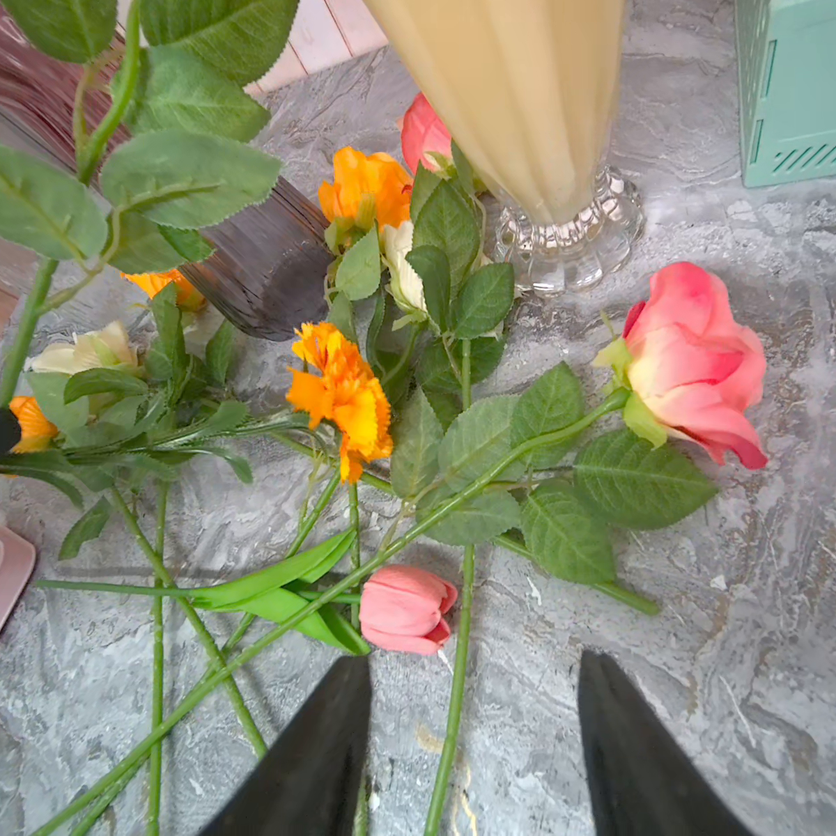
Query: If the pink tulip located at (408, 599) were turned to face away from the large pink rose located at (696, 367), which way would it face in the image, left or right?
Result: left
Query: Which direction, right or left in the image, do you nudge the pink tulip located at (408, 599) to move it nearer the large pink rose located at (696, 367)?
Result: right
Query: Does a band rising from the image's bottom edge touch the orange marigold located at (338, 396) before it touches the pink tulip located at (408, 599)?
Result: no
